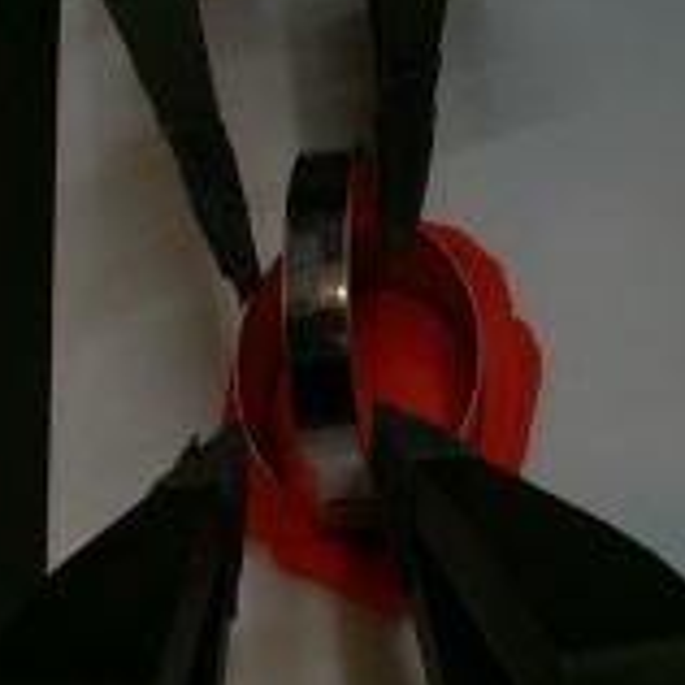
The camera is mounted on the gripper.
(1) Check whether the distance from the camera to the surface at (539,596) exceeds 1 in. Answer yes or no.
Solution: yes
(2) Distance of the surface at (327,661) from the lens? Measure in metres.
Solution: approximately 0.156 m
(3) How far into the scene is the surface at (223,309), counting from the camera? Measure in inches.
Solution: approximately 7.6 in
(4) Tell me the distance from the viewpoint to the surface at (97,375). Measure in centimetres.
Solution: approximately 19.3 cm
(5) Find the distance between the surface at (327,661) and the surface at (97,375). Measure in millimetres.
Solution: approximately 92 mm
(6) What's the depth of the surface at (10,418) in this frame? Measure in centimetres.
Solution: approximately 19.4 cm
